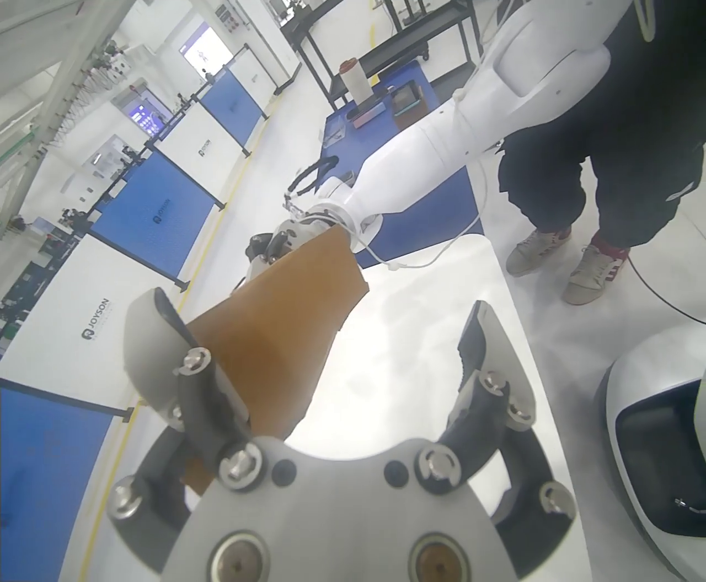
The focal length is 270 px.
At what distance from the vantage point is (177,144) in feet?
11.434

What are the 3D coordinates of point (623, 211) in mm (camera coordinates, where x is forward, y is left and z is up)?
(612, -707, 200)

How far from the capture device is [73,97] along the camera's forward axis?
13.064 ft

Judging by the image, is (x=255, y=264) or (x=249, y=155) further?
(x=249, y=155)

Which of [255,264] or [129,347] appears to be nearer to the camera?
[129,347]

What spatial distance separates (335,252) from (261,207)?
319.2cm

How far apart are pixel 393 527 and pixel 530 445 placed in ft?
0.165

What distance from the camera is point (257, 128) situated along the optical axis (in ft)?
15.910

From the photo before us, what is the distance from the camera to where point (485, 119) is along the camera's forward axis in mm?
300

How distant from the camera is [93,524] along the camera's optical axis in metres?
1.886

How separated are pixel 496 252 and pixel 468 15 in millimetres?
1130

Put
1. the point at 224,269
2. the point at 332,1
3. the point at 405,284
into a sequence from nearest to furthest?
1. the point at 405,284
2. the point at 332,1
3. the point at 224,269

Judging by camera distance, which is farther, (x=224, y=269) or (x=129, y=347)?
(x=224, y=269)

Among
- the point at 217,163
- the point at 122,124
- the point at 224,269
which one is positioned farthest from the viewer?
the point at 122,124

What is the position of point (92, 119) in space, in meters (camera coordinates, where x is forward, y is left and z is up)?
(4.060, 4.230, 2.883)

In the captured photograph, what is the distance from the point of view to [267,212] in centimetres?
297.3

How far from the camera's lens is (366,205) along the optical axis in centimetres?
35.3

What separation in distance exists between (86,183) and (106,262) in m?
2.622

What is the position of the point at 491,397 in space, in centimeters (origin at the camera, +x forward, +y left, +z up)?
(7.6, -4.3, -3.1)

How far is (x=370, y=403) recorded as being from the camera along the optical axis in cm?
53.1

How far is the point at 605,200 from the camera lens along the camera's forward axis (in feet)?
2.086

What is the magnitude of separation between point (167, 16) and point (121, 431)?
7.024 metres

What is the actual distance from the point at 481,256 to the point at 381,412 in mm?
387
